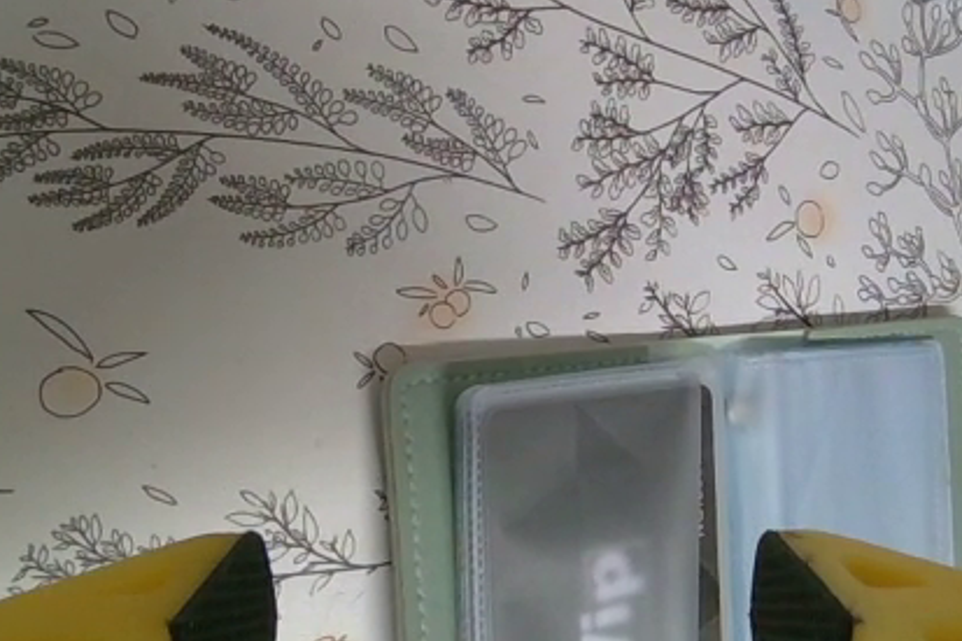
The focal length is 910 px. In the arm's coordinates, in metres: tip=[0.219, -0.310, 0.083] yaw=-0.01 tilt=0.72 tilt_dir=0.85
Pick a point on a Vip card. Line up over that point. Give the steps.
Vip card: at (606, 548)
Spot straight below the gripper: (305, 473)
Gap right in the picture ≈ 0.053 m
Gap up in the picture ≈ -0.017 m
Picture right, in the arm's axes = (cos(yaw), sin(yaw)) = (cos(-0.01), sin(-0.01)) = (1.000, -0.010)
Picture up, in the arm's axes = (-sin(yaw), cos(yaw)) = (0.010, 1.000)
Move = gap right × picture right + gap up × picture up = 0.053 × (1.000, -0.010) + (-0.017) × (0.010, 1.000) = (0.053, -0.018) m
Target = tip + move = (0.219, -0.310) + (0.053, -0.018) = (0.272, -0.328) m
Length of the move = √(0.053² + (-0.018)²) = 0.056 m
Lined up to begin with (within 0.02 m)? 0.056 ≥ 0.02, so no
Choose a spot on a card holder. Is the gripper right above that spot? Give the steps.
Card holder: at (835, 453)
Spot straight below the gripper: (305, 473)
Gap right in the picture ≈ 0.116 m
Gap up in the picture ≈ -0.006 m (measured in the arm's xy plane; from this camera angle, the point appears above the landing spot)
Picture right, in the arm's axes = (cos(yaw), sin(yaw)) = (cos(-0.01), sin(-0.01)) = (1.000, -0.010)
Picture up, in the arm's axes = (-sin(yaw), cos(yaw)) = (0.010, 1.000)
Move = gap right × picture right + gap up × picture up = 0.116 × (1.000, -0.010) + (-0.006) × (0.010, 1.000) = (0.116, -0.007) m
Target = tip + move = (0.219, -0.310) + (0.116, -0.007) = (0.335, -0.317) m
Length of the move = √(0.116² + (-0.007)²) = 0.116 m
Lined up (within 0.02 m)? 0.116 ≥ 0.02, so no
